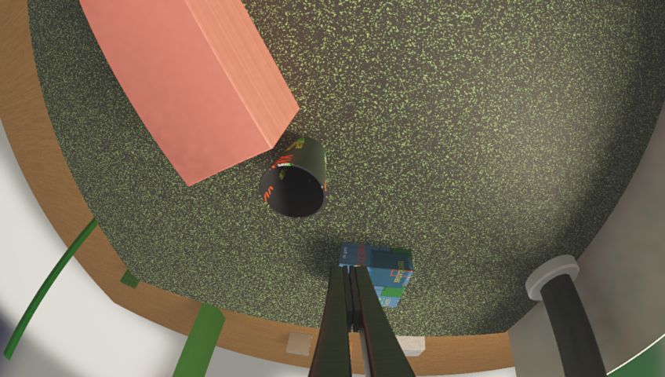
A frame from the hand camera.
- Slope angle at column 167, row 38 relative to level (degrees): 0°
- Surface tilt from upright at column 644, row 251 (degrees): 0°
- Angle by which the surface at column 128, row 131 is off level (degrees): 0°
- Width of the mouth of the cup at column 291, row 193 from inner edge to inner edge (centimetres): 4.5 centimetres
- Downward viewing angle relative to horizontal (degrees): 53°
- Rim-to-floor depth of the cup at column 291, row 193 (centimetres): 4.8 centimetres
